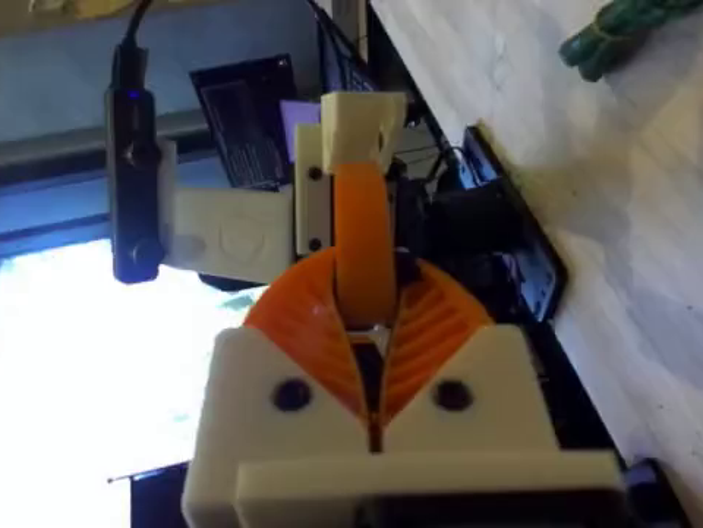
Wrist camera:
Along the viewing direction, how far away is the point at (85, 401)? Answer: About 2616 mm
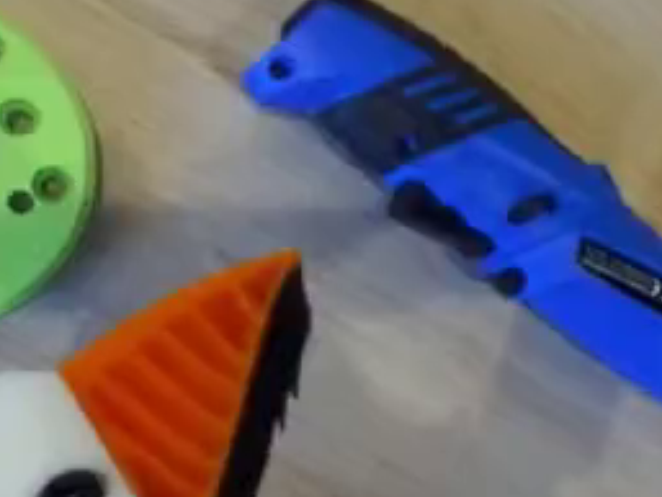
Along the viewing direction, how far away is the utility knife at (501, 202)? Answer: About 282 mm
